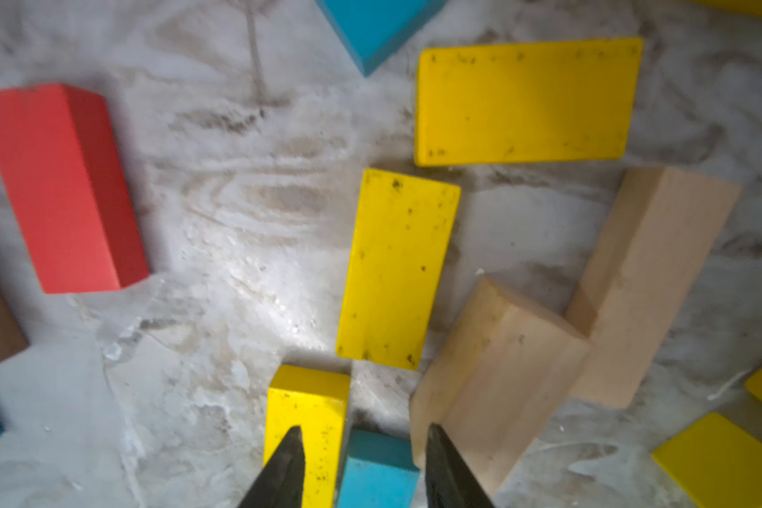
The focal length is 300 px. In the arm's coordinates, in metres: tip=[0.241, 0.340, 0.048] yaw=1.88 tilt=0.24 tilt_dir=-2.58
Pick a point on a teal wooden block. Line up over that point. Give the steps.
Teal wooden block: pixel (374, 473)
Going straight down, the gripper lands at: (371, 382)
Error right in the image ≈ 0.002 m
Error up in the image ≈ -0.029 m
Image right, in the arm's axes = (cos(yaw), sin(yaw)) = (cos(1.88), sin(1.88)) = (-0.304, 0.953)
Image up, in the arm's axes = (-sin(yaw), cos(yaw)) = (-0.953, -0.304)
Move = error right · image right + error up · image up = 0.002 · (-0.304, 0.953) + (-0.029) · (-0.953, -0.304) = (0.027, 0.011) m
New position = tip + move = (0.241, 0.340) + (0.027, 0.011) = (0.268, 0.351) m
Length of the move = √(0.027² + 0.011²) = 0.029 m
Lined up already (within 0.02 m)? 0.029 ≥ 0.02, so no
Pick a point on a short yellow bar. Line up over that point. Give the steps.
Short yellow bar: pixel (308, 403)
Going straight down, the gripper lands at: (371, 382)
Error right in the image ≈ -0.023 m
Error up in the image ≈ 0.001 m
Image right, in the arm's axes = (cos(yaw), sin(yaw)) = (cos(1.88), sin(1.88)) = (-0.304, 0.953)
Image up, in the arm's axes = (-sin(yaw), cos(yaw)) = (-0.953, -0.304)
Move = error right · image right + error up · image up = -0.023 · (-0.304, 0.953) + 0.001 · (-0.953, -0.304) = (0.006, -0.022) m
New position = tip + move = (0.241, 0.340) + (0.006, -0.022) = (0.247, 0.318) m
Length of the move = √(0.006² + (-0.022)²) = 0.023 m
Lined up already (within 0.02 m)? 0.023 ≥ 0.02, so no
